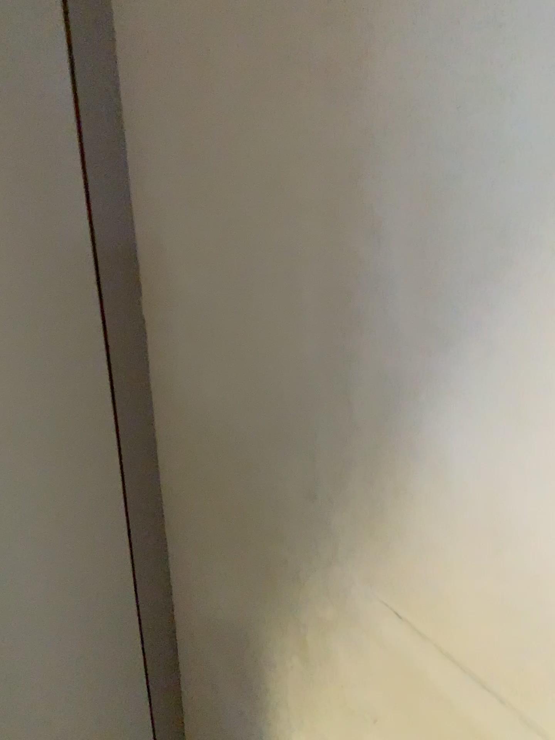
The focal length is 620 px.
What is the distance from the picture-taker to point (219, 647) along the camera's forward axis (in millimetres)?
730

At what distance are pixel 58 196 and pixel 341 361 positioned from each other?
15.2 inches

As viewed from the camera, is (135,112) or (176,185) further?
(135,112)

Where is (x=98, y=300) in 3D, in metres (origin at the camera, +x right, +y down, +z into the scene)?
(-0.20, -0.07, 0.69)

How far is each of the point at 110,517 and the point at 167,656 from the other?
26cm

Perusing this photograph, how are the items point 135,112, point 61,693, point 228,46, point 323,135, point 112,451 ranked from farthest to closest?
1. point 61,693
2. point 112,451
3. point 135,112
4. point 228,46
5. point 323,135

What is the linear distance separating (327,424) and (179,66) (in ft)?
1.08

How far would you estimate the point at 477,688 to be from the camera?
36cm

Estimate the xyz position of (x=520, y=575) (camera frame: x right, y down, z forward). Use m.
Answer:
(0.12, 0.11, 0.31)

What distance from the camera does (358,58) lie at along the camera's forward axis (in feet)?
1.11

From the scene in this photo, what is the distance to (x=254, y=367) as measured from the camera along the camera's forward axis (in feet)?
1.69

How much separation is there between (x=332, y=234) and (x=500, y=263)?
130 millimetres

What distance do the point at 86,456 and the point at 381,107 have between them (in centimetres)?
55

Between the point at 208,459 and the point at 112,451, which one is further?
the point at 112,451

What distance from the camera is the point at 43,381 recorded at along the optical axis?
2.21 feet

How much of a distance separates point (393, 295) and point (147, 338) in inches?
16.7

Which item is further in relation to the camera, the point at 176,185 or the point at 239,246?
the point at 176,185

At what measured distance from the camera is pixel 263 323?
49 cm

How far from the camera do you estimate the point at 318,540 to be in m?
0.48

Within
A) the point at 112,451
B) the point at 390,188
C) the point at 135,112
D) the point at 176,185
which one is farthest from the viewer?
the point at 112,451

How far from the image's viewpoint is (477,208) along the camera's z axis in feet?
0.95

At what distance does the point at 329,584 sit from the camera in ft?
1.57

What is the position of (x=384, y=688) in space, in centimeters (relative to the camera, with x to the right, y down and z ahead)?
(8, 23, 44)
